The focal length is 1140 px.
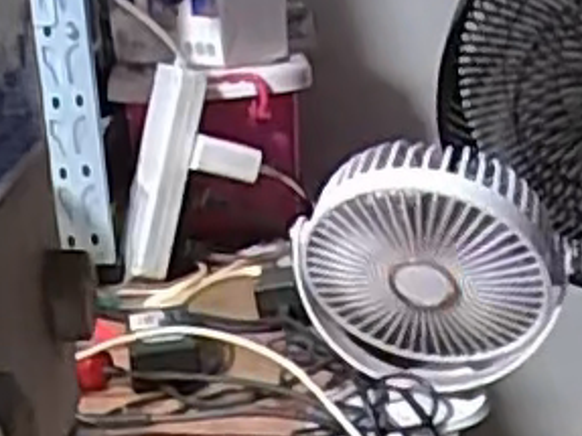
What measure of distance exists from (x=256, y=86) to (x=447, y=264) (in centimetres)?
46.6

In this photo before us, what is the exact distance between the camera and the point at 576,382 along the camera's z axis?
4.783ft

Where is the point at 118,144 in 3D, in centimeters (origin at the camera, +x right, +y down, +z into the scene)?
(-17.7, -7.5, 116.3)

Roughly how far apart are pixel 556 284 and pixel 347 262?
0.400ft

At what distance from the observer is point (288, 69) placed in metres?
1.120

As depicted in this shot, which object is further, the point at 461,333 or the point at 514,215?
the point at 461,333

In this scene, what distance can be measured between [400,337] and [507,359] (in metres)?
0.073

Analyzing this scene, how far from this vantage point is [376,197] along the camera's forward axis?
64.1 cm

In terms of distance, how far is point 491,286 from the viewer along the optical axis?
67.2 cm

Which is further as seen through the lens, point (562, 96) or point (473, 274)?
point (562, 96)

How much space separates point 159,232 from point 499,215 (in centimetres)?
41.2

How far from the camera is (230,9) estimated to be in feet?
3.654

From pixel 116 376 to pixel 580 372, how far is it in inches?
33.09

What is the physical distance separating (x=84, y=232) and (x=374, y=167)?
0.417m

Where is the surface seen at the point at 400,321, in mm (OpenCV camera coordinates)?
(68, 64, 717)

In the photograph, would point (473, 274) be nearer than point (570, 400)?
Yes

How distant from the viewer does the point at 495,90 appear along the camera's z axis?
3.726 feet

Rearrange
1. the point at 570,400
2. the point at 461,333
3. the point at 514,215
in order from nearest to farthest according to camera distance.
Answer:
the point at 514,215 → the point at 461,333 → the point at 570,400

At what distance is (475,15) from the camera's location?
102.6 cm

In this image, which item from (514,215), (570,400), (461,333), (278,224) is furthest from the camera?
(570,400)

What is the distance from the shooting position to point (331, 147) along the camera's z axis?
1.519 metres

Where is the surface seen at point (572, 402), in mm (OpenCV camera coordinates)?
(357, 234, 1472)

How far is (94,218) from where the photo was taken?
1.006 meters
